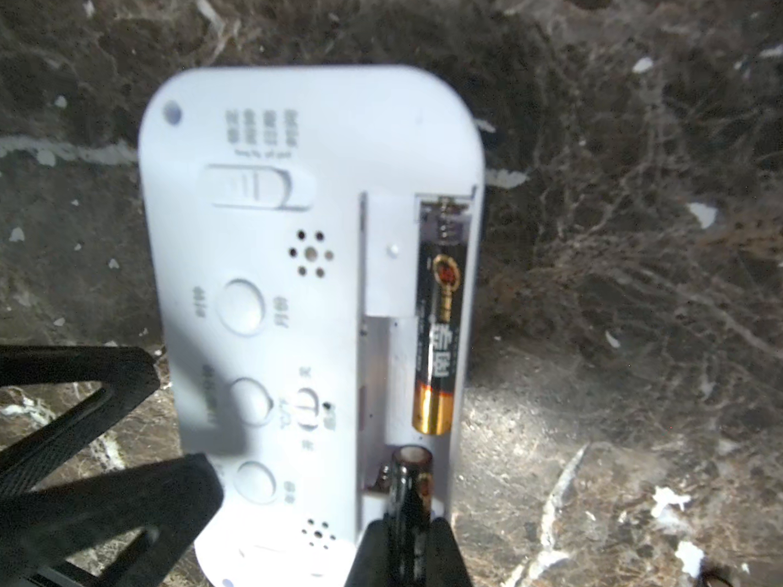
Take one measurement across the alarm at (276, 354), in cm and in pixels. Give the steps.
Physical span ≈ 7.4 cm
Opposite edges: (169, 356), (468, 351)
Span in pixels = √((468 - 169)² + (356 - 351)²) = 299 px
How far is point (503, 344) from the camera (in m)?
0.124
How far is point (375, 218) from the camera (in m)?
0.075
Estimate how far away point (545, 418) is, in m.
0.128
